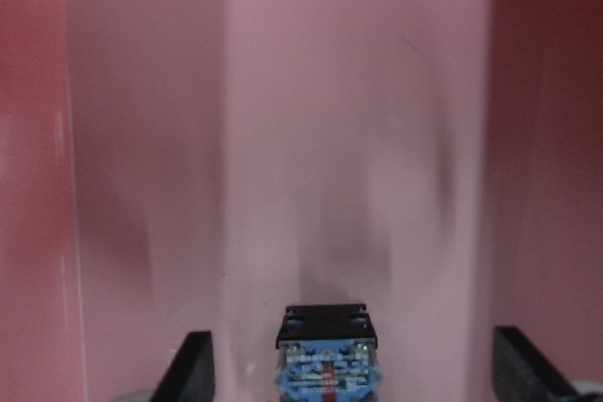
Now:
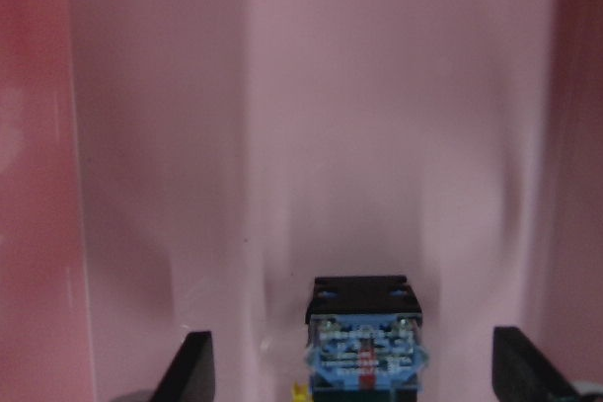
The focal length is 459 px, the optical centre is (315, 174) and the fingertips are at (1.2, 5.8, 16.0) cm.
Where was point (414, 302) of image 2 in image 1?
[371, 328]
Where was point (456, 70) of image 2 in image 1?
[406, 127]
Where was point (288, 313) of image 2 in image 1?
[262, 340]
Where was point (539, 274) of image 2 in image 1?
[482, 299]
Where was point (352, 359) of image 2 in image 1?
[315, 379]
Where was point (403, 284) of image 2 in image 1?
[362, 312]
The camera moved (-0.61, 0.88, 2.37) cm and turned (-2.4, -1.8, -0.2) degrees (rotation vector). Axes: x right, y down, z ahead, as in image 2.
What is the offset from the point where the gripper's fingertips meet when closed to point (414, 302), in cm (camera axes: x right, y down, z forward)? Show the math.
Same point in image 1: (371, 328)
Lens distortion: small
Corrected for the turn = (371, 328) rotated by (2.4, 1.8, 0.2) degrees = (384, 308)
Disparity in x = 384 − 414 = -30 px
Pixels from centre = 384 − 315 = 69 px
Depth = (focal length × move right − pixels from centre × move ahead) ÷ disparity = (459 × (-0.61) − 69 × 2.37) ÷ (-30) = (-279.99 − 163.53) ÷ (-30) = -443.52 ÷ (-30) = 14.8 cm
Right of the camera = (x − centre x) × depth ÷ focal length = (414 − 315) × 14.8 ÷ 459 = 3.2 cm
Down from the camera = (y − centre y) × depth ÷ focal length = (302 − 174) × 14.8 ÷ 459 = 4.1 cm
From the fingertips = (right, down, depth) − fingertips = (3.2, 4.1, 14.8) − (1.2, 5.8, 16.0) = (2.0, -1.7, -1.2) cm
Is that point where the fingertips would close? maybe
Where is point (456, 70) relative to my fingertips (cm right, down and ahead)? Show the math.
Same point in image 1: (406, 127)
Lens distortion: small
Corrected for the turn = (406, 127) rotated by (2.4, 1.8, 0.2) degrees = (422, 107)
Disparity in y = 107 − 70 = 37 px
Pixels from centre = 107 − 174 = -67 px
Depth = (focal length × move down − pixels from centre × move ahead) ÷ disparity = (459 × 0.88 − (-67) × 2.37) ÷ 37 = (403.92 − (-158.79)) ÷ 37 = 562.71 ÷ 37 = 15.2 cm
Right of the camera = (x − centre x) × depth ÷ focal length = (456 − 315) × 15.2 ÷ 459 = 4.7 cm
Down from the camera = (y − centre y) × depth ÷ focal length = (70 − 174) × 15.2 ÷ 459 = -3.4 cm
From the fingertips = (right, down, depth) − fingertips = (4.7, -3.4, 15.2) − (1.2, 5.8, 16.0) = (3.5, -9.2, -0.8) cm
Is that point where the fingertips would close? no
